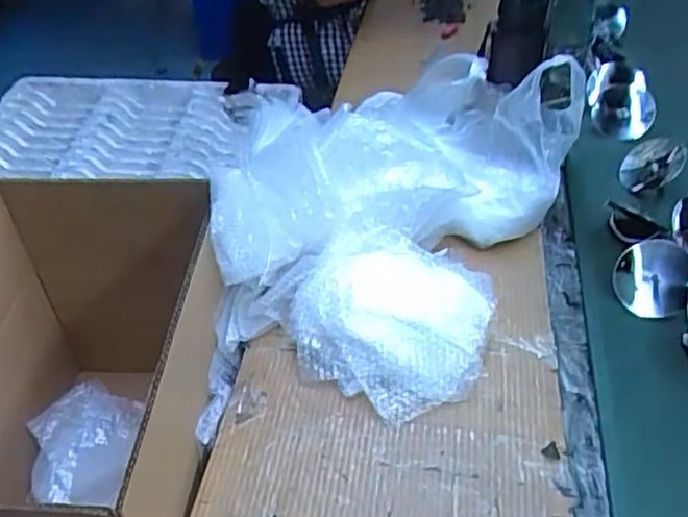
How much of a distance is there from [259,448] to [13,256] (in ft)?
1.45

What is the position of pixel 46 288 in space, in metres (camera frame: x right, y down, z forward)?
(-0.384, 0.038, 0.897)

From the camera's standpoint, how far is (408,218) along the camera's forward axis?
2.489ft

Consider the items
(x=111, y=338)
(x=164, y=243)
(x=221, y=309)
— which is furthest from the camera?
(x=111, y=338)

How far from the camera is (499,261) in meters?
0.79

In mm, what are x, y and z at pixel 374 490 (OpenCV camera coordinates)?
(27, 205, 613)

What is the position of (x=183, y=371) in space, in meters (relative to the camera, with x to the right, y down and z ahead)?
(-0.180, 0.127, 0.783)

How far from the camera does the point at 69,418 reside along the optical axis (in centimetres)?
83.7

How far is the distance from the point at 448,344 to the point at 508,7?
416 millimetres

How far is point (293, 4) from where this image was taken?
1.31 meters

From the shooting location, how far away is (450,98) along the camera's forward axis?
81.9cm

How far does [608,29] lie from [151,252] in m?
0.82

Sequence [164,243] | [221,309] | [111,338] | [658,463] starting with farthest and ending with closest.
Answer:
1. [111,338]
2. [164,243]
3. [221,309]
4. [658,463]

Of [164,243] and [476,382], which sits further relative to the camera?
[164,243]

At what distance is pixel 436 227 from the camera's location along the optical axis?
770mm

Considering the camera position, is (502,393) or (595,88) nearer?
(502,393)

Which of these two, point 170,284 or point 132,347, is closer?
point 170,284

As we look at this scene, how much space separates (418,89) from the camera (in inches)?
33.77

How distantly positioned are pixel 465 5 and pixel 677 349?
78.5cm

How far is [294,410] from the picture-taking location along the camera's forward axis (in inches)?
26.77

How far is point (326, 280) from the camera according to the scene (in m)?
0.70

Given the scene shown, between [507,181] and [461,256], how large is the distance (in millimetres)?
113

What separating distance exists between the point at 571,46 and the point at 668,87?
1.185ft
